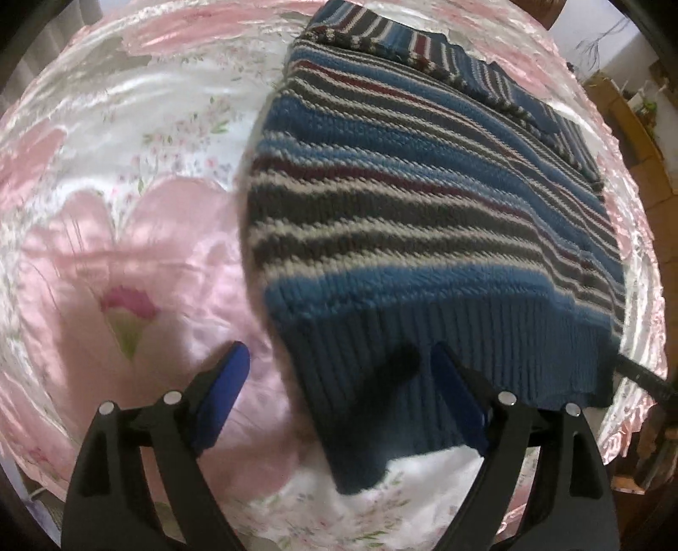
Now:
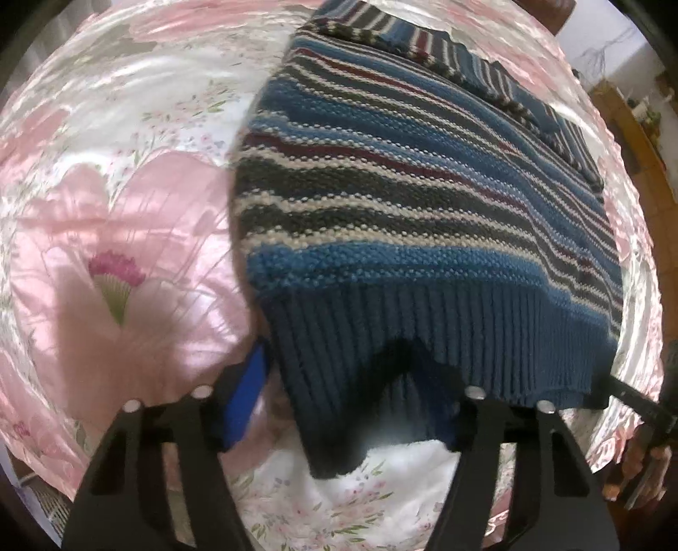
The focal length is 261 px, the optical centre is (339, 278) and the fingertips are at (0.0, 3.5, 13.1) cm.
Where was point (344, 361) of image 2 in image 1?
[364, 384]
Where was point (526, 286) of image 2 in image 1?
[533, 297]
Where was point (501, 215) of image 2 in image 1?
[508, 227]
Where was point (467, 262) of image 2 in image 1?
[477, 279]
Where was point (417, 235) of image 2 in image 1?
[429, 255]
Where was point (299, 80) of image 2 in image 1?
[303, 96]
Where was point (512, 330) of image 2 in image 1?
[520, 341]
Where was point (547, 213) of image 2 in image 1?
[551, 219]
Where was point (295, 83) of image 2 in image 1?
[300, 100]
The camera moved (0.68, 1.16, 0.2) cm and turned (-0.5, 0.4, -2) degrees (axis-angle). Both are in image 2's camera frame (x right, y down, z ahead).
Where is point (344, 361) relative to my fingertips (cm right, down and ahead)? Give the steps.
In image 1: (364, 384)
Lens distortion: too large to triangulate
Depth: about 11.0 cm
Right of the camera = (x - centre x) * depth / focal length = (344 - 339) * 11.0 / 261 = 0.2 cm
Down from the camera = (y - centre y) * depth / focal length = (361 - 278) * 11.0 / 261 = 3.5 cm
Offset = (right, down, depth) - fingertips = (0.2, 3.5, 11.0) - (0.0, 3.5, 13.1) = (0.2, 0.0, -2.1) cm
Between the fingers? yes
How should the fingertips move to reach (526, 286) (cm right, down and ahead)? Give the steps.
In image 1: (533, 297)
Lens distortion: too large to triangulate
Depth: about 15.3 cm
Right of the camera: about 13.5 cm
Down from the camera: about 0.6 cm
Offset = (right, down, depth) - fingertips = (13.5, 0.6, 15.3) - (0.0, 3.5, 13.1) = (13.5, -2.9, 2.2) cm
Between the fingers? no
